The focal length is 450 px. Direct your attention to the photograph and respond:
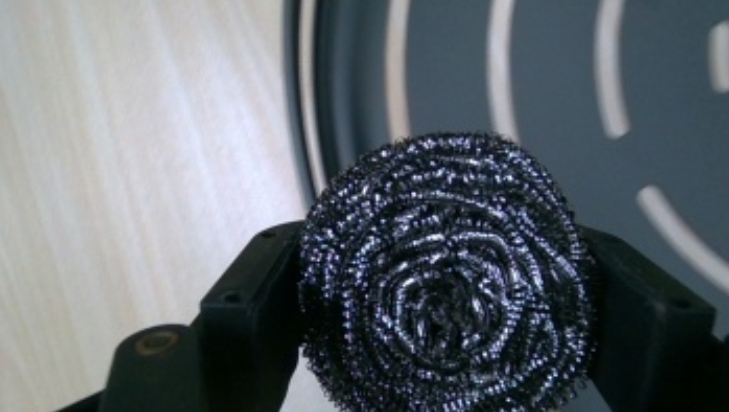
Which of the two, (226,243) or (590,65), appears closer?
(590,65)

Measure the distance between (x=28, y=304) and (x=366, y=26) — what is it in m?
0.19

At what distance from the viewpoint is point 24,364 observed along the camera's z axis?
204 mm

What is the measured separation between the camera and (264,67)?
0.19 metres

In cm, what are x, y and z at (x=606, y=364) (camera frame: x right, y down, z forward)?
(4.2, 2.8, 7.6)

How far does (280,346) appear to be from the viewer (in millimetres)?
78

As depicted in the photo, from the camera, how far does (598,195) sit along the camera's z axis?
162 millimetres

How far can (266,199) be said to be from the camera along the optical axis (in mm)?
188

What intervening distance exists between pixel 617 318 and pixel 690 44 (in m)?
0.14

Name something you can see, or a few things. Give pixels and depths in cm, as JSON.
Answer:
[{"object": "wooden table", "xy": [103, 157], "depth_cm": 20.3}, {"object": "dark slotted tray", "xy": [677, 93], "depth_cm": 15.9}]

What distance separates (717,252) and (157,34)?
9.35 inches

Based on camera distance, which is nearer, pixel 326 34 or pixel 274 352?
pixel 274 352

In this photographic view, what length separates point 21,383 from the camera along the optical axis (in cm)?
20.4

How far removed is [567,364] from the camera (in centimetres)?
7.2

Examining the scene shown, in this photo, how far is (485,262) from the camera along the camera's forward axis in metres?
0.07

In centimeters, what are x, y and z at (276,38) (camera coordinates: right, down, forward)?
(-3.6, -6.9, 19.1)

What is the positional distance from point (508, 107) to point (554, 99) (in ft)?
0.06
